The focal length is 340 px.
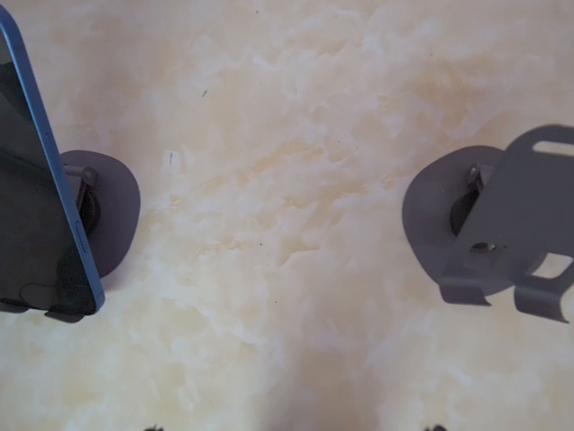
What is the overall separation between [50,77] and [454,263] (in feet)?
0.95

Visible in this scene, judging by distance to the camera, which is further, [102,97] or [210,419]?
[102,97]

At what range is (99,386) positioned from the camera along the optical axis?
0.21 m

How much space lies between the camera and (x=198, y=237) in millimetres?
223

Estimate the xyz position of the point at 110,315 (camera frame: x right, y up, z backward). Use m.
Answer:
(-0.114, -0.061, -0.218)

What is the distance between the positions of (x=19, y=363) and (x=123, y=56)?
0.21 metres

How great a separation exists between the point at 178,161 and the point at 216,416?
0.508 ft

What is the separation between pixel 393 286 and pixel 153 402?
162 mm

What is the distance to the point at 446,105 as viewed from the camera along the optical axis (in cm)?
22.7

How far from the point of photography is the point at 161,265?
0.22 metres

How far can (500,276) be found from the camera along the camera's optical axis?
0.535ft

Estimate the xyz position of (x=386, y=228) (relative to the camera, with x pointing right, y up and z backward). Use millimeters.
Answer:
(62, -8, -213)

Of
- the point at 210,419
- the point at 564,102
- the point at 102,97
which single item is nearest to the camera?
the point at 210,419

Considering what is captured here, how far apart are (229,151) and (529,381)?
222 mm

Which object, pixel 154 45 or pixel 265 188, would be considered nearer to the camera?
pixel 265 188

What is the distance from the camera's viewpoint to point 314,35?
0.25 metres

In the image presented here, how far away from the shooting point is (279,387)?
19.9 cm

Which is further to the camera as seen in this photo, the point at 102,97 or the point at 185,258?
the point at 102,97

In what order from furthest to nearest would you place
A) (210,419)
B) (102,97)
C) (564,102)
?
(102,97)
(564,102)
(210,419)

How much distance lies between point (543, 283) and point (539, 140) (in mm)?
77

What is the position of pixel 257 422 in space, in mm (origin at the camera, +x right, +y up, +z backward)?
(-17, -116, -195)

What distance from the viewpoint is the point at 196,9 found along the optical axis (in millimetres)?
260

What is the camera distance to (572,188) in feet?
0.41
